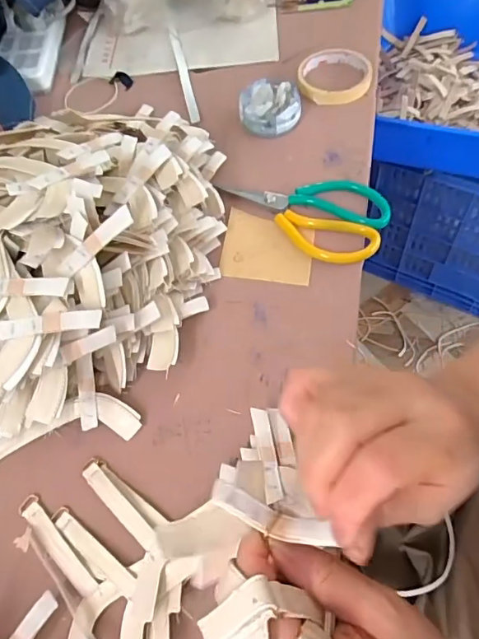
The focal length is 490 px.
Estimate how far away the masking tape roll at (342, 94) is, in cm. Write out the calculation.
Edges: (297, 77), (372, 77)
Real span ≈ 9.4 cm
Span in the image = 372 - 297 = 75 px
Depth = focal length * real span / span in the image = 490 * 9.4 / 75 = 61.4 cm
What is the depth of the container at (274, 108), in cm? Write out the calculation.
Edges: (239, 108), (301, 108)
Real span ≈ 7.4 cm
Span in the image = 301 - 239 = 62 px
Depth = focal length * real span / span in the image = 490 * 7.4 / 62 = 58.5 cm
